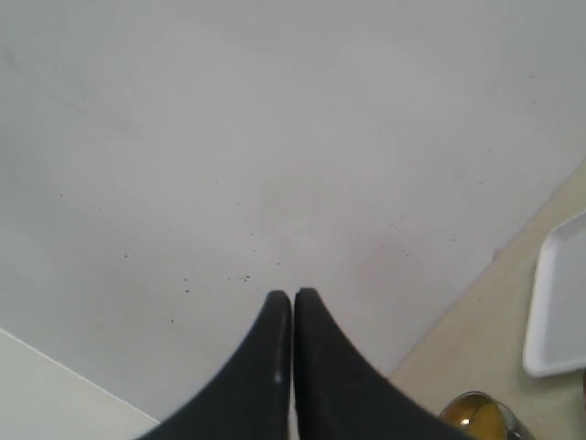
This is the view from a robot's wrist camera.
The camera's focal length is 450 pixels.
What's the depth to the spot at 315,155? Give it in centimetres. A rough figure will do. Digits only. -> 66
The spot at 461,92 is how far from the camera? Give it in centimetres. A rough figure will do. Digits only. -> 59
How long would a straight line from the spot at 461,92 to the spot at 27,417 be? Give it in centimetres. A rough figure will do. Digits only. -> 86
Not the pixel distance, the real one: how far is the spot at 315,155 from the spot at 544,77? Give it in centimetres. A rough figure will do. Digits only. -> 30
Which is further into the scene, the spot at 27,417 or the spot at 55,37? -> spot at 27,417
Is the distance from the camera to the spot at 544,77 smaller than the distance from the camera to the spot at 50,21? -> Yes
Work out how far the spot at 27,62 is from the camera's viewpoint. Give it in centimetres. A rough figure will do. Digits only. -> 69
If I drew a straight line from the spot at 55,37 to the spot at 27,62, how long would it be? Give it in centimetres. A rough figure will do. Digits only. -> 7
